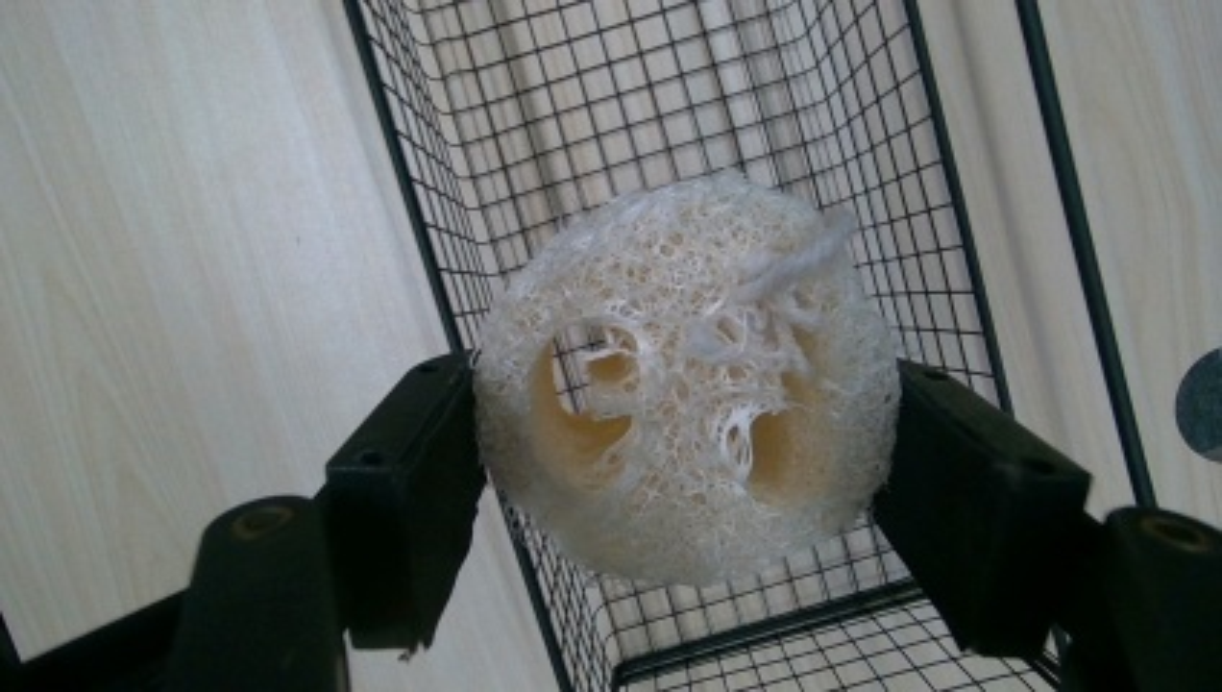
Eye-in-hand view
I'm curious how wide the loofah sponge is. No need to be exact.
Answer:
0.05m
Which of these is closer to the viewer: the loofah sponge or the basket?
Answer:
The loofah sponge
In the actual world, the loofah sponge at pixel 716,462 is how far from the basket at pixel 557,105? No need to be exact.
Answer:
0.20m
